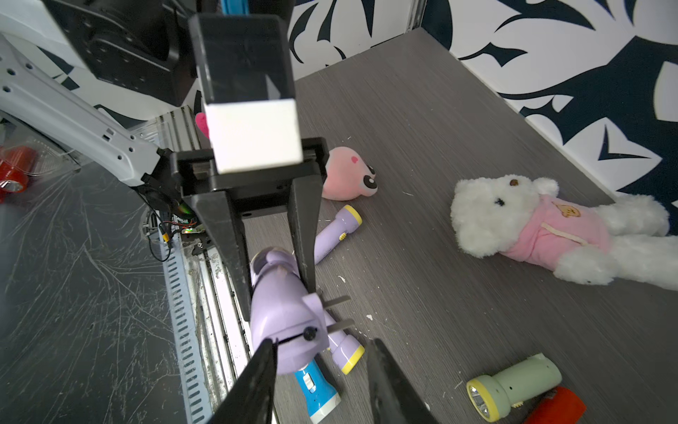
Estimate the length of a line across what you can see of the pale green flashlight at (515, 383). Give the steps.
Real size ≈ 12.1 cm
Edge pixels: (473, 405), (555, 364)
Size in the image = sqrt((555 - 473)^2 + (405 - 364)^2) = 92 px
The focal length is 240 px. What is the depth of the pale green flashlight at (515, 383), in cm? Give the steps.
Distance = focal length * real size / size in the image = 240 * 12.1 / 92 = 31.6 cm
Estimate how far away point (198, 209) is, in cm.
14.2
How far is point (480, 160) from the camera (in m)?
0.511
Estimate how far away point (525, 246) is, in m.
0.354
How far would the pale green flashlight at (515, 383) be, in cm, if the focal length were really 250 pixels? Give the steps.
Distance = focal length * real size / size in the image = 250 * 12.1 / 92 = 32.9 cm
